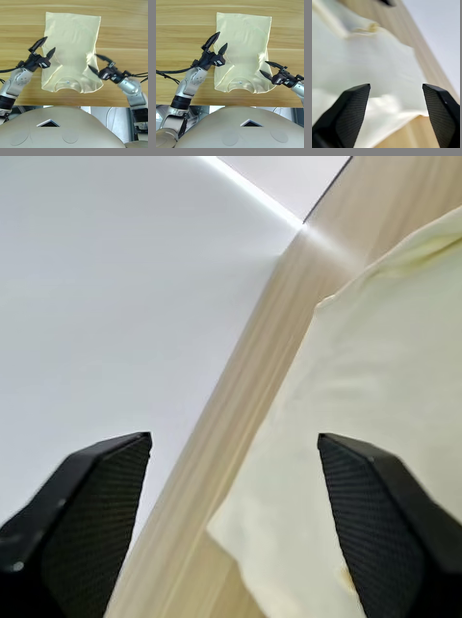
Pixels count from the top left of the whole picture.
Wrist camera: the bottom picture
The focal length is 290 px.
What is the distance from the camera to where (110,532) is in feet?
0.229

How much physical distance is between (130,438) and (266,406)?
13.25 inches

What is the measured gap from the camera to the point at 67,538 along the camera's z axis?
0.180 feet

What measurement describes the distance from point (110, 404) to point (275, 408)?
0.388 metres

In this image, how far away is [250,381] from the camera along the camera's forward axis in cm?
52.8

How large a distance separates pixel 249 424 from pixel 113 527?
1.184 ft

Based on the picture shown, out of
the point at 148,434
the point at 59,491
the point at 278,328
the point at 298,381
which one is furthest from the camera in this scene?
the point at 278,328

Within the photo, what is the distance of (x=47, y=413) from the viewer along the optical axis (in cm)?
56.6

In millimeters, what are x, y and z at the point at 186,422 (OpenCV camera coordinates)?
(-103, 81, 661)

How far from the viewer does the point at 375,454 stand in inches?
2.81

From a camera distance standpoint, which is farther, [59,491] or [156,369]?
[156,369]

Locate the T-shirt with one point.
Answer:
[417,416]

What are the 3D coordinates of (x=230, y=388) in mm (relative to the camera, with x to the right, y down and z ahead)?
(-1, 4, 595)

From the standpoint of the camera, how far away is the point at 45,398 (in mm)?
570

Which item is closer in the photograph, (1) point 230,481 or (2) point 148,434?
(2) point 148,434

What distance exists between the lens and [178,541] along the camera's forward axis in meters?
0.415

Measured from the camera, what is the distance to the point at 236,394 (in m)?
0.552

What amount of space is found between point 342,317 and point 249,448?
0.193 m
